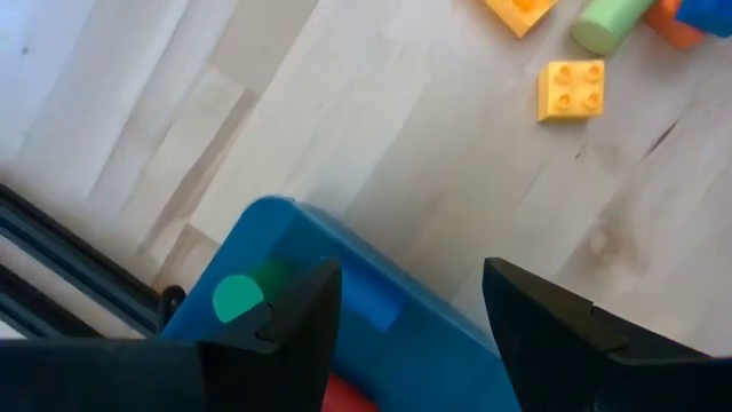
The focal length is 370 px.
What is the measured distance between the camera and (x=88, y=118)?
0.896 ft

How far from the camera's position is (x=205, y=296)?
0.208 meters

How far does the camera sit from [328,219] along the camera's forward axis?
0.244 metres

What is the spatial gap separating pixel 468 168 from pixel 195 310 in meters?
0.190

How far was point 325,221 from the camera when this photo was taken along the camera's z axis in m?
0.231

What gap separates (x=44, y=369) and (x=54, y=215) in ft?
1.069

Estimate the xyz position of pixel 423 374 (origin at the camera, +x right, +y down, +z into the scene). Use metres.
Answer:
(0.039, 0.117, 0.262)

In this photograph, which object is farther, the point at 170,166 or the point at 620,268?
the point at 170,166

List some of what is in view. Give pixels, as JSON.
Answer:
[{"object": "blue bin", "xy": [342, 303]}]

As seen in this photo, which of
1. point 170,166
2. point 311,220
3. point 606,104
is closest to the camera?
point 311,220

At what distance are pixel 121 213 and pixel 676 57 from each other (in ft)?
1.303

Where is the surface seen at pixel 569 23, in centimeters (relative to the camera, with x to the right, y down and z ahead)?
(12.9, -12.0, 23.7)

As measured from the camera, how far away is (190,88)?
0.866 ft

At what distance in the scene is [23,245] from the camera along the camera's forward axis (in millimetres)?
262

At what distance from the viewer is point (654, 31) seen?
0.233 m

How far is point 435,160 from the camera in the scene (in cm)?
25.2

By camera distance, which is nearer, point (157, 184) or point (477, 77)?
point (477, 77)

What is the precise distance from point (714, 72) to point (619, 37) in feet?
0.250
